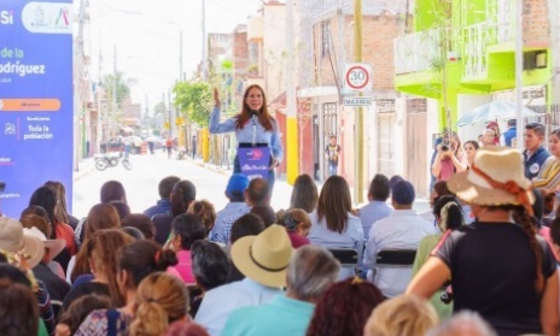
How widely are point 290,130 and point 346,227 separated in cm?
2452

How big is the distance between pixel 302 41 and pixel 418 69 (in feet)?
55.6

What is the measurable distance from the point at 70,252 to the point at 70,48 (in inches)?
156

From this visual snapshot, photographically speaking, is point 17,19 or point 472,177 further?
point 17,19

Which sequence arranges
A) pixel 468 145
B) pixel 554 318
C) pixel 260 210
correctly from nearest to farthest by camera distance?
pixel 554 318
pixel 260 210
pixel 468 145

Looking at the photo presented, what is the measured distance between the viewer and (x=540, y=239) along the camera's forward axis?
5522mm

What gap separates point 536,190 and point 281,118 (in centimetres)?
4676

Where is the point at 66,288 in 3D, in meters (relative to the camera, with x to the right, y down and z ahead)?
(-1.27, 0.72, 7.00)

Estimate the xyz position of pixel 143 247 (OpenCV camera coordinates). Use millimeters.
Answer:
(-670, 390, 5773)

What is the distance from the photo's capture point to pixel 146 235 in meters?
8.22

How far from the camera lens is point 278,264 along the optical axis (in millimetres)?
5809

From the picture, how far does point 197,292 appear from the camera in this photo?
6945 mm

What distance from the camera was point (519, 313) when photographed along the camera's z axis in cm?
518

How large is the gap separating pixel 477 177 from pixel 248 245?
1.31m

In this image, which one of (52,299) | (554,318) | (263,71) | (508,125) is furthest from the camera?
(263,71)

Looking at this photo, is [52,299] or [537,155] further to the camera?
[537,155]

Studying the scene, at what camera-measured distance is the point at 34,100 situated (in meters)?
12.0

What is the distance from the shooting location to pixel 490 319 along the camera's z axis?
204 inches

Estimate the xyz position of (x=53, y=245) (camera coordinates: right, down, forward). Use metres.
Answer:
(-1.47, 0.50, 7.64)

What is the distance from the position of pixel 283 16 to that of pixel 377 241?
51054 mm

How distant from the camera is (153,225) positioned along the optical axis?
8599mm

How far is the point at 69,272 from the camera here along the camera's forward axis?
7636 millimetres

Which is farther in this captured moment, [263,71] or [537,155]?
[263,71]
